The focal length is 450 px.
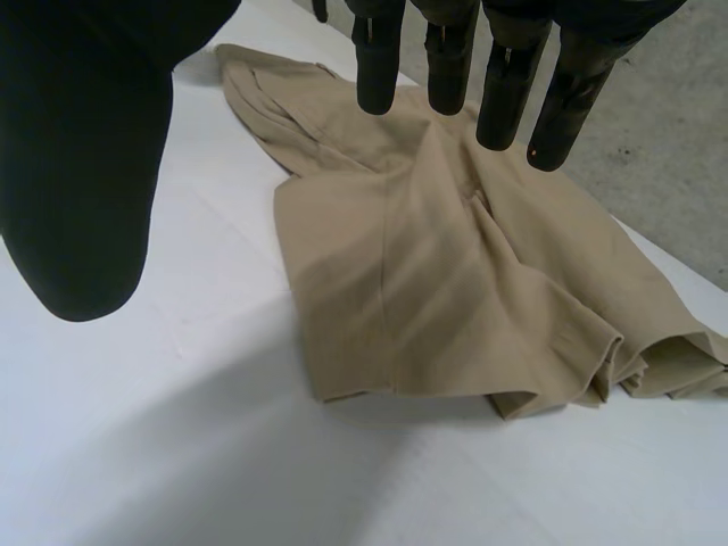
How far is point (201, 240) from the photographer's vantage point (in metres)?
0.248

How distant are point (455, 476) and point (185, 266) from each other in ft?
0.538

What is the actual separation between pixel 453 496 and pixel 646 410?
0.609ft

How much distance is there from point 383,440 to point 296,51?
0.559m

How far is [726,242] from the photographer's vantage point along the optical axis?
1.863ft

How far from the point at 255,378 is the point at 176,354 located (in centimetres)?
3.5

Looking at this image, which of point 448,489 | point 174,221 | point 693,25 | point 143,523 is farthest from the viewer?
point 693,25

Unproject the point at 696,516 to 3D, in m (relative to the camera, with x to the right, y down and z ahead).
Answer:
(0.184, 0.136, 0.243)

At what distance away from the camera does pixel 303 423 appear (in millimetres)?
190

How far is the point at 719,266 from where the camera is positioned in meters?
0.580

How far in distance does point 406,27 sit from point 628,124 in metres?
0.374

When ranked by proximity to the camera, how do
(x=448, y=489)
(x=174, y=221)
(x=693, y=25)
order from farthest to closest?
(x=693, y=25) → (x=174, y=221) → (x=448, y=489)

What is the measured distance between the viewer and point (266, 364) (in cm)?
20.5

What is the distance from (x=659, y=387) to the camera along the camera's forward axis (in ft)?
1.014

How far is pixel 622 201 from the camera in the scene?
0.624 metres

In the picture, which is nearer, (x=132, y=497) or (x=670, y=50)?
(x=132, y=497)

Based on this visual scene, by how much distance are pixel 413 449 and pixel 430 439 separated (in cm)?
1.2

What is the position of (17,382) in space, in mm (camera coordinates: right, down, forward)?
(-124, 41, 161)

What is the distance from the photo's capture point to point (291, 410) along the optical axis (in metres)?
0.193

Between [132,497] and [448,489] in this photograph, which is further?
[448,489]

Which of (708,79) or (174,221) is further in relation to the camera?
(708,79)

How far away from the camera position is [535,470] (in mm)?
222

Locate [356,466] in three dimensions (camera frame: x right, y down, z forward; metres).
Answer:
(-0.001, 0.082, 0.184)
